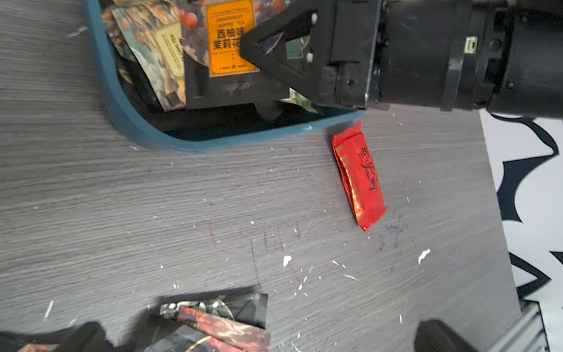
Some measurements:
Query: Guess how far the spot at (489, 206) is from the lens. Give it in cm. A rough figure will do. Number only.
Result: 62
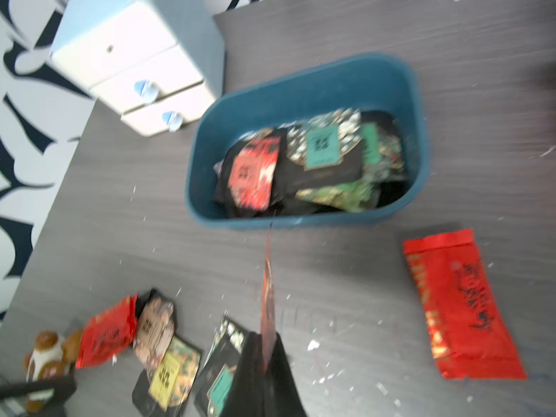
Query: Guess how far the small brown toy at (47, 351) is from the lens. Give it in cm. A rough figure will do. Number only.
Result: 31
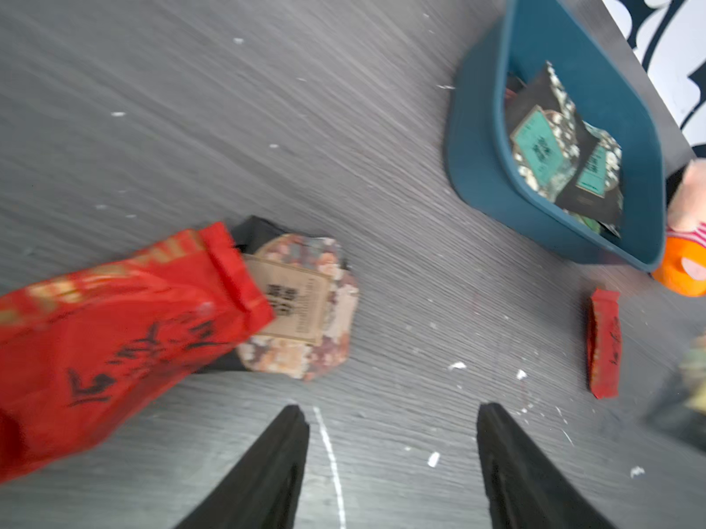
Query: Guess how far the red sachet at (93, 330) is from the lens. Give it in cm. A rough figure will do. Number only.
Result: 12
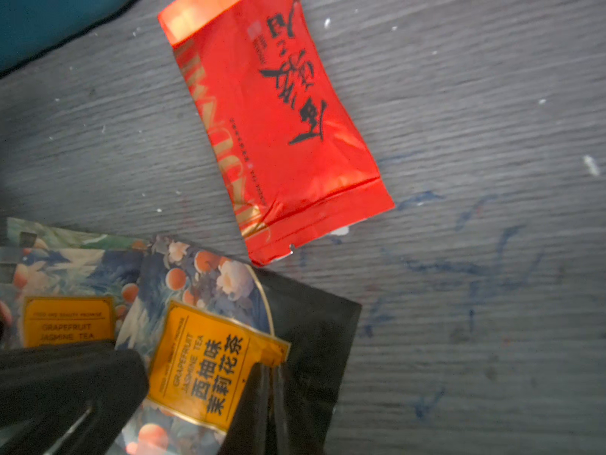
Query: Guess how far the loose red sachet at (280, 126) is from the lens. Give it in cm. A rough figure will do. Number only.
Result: 9
